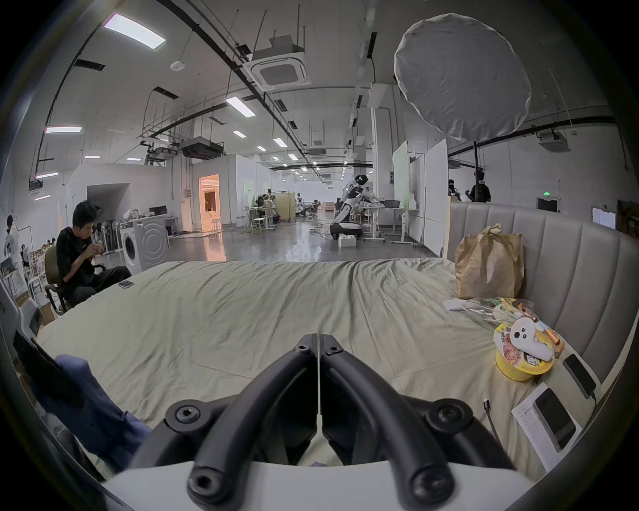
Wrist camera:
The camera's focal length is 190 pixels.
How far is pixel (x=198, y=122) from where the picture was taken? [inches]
194.0 in
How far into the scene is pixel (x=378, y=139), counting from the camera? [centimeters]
507.5 cm
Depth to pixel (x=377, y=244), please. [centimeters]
360.1 cm
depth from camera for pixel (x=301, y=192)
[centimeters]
721.8 cm
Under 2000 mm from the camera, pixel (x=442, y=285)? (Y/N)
Y
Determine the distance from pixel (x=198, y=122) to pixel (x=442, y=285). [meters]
8.333 m
